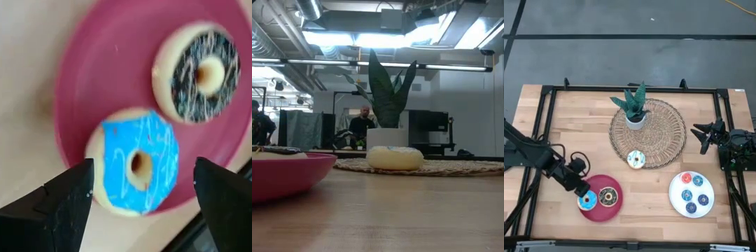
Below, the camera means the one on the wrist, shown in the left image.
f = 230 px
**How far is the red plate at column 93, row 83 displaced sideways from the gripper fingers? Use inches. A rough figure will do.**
1 to the left

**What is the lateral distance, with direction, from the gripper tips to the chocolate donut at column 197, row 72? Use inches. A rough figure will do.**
2 to the right

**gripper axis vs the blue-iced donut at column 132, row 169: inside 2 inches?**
yes

